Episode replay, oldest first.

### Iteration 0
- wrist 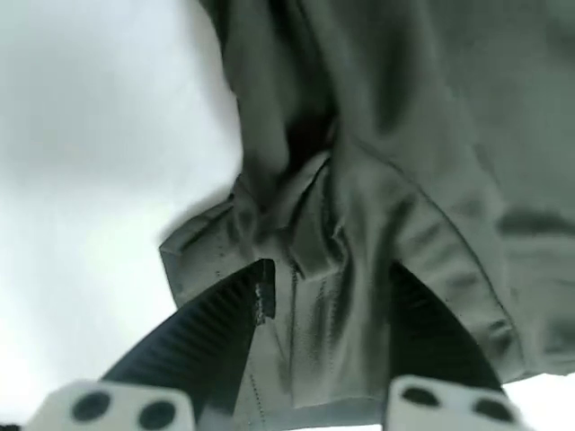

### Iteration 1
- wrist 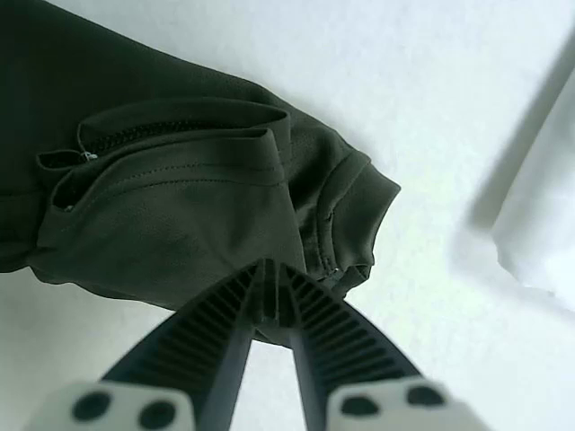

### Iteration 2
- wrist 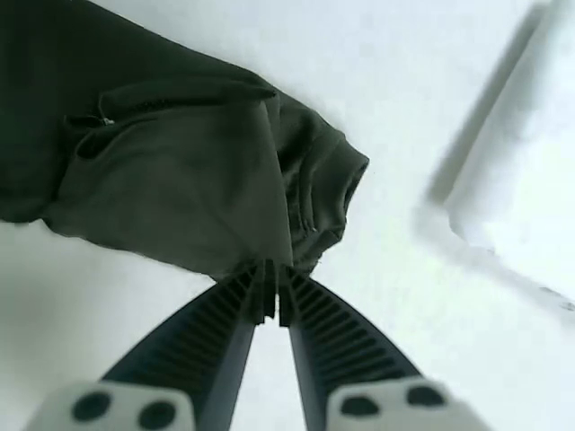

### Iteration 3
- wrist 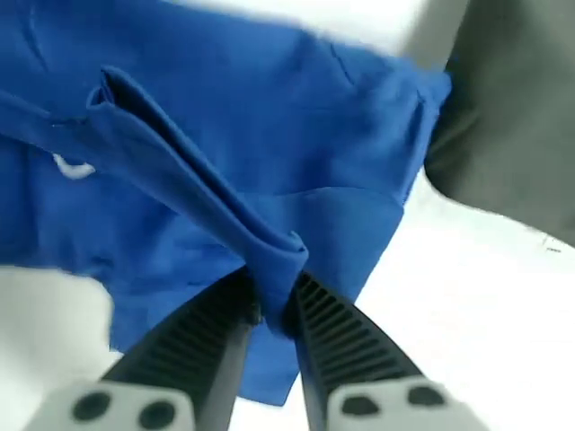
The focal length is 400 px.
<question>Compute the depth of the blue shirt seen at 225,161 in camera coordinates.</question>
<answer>19.9 centimeters.</answer>
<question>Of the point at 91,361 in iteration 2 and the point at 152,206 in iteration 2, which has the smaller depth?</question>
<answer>The point at 152,206 in iteration 2.</answer>
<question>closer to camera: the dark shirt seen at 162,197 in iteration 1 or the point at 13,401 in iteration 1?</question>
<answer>The dark shirt seen at 162,197 in iteration 1.</answer>
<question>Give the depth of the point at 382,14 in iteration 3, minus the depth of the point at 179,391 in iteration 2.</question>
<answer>12.7 centimeters.</answer>
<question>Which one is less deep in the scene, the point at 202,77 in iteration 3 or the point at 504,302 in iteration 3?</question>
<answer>The point at 202,77 in iteration 3.</answer>
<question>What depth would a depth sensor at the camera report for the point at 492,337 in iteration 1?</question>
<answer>22.0 centimeters.</answer>
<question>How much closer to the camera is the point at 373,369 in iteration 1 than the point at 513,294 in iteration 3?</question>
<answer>16.7 centimeters.</answer>
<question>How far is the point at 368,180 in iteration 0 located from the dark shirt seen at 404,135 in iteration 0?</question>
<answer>1.8 centimeters.</answer>
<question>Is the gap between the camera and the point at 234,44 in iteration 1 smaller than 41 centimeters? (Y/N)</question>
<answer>Y.</answer>
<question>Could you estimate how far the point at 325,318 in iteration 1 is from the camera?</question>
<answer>10.1 centimeters.</answer>
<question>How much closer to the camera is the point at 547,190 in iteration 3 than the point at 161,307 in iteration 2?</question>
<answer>6.2 centimeters.</answer>
